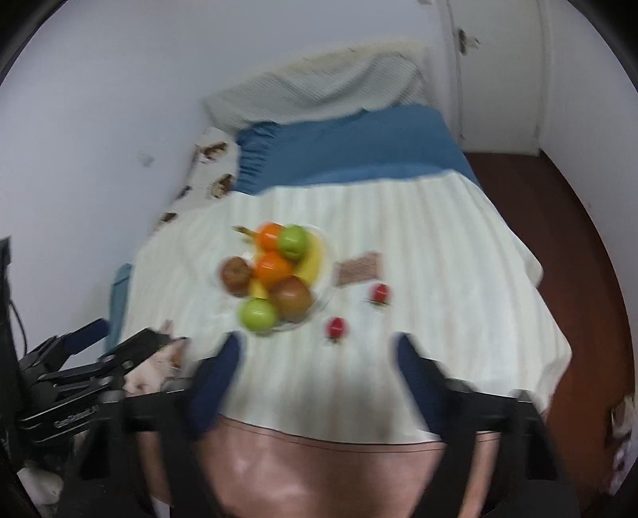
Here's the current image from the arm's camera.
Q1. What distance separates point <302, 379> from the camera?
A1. Approximately 320mm.

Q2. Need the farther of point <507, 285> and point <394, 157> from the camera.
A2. Point <394, 157>.

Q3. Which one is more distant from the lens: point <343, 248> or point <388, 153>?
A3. Point <388, 153>.

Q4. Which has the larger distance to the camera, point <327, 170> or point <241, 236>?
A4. Point <327, 170>.

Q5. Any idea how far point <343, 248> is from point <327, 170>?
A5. Approximately 785mm.

